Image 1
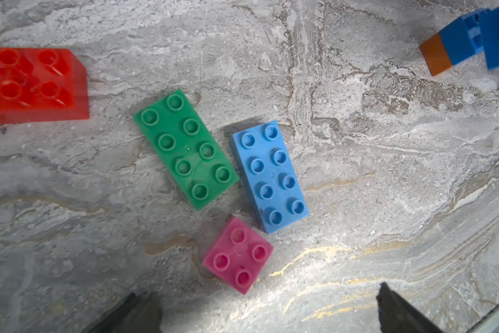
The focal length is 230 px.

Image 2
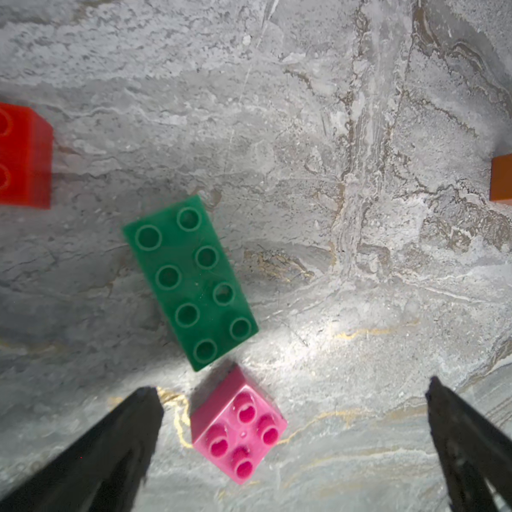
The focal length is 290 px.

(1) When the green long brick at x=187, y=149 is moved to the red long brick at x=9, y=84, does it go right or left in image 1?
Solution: Left.
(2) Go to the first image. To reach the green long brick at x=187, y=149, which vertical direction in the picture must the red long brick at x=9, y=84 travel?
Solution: Down.
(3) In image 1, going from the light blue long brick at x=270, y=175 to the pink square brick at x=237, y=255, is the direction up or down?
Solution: Down.
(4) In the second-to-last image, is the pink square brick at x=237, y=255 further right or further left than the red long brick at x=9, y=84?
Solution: Right.
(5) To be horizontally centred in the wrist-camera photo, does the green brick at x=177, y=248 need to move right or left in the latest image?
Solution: Right.
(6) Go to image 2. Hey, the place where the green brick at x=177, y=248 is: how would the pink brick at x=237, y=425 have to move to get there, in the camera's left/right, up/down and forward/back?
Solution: 0.8 inches left, 2.9 inches up, 0.5 inches back.
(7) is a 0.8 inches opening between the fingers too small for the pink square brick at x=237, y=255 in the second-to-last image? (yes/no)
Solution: Yes.
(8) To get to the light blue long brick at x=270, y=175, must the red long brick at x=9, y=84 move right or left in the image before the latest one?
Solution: Right.
